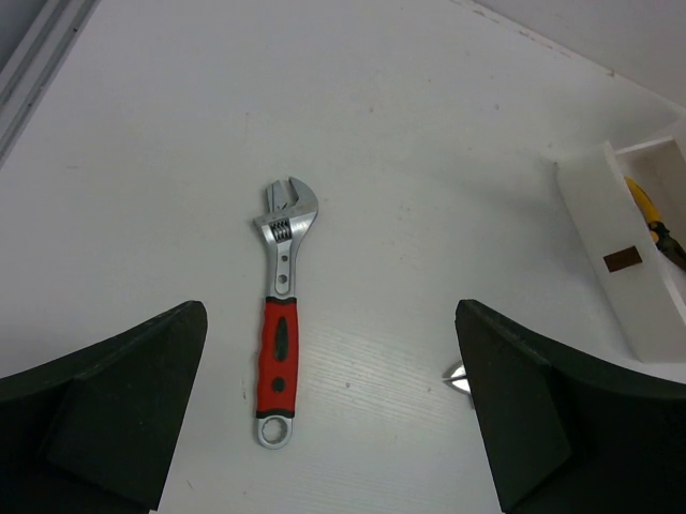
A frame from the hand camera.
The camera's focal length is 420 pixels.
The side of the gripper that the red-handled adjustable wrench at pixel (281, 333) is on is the left.
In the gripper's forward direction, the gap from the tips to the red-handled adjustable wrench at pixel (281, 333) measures 0.108 metres.
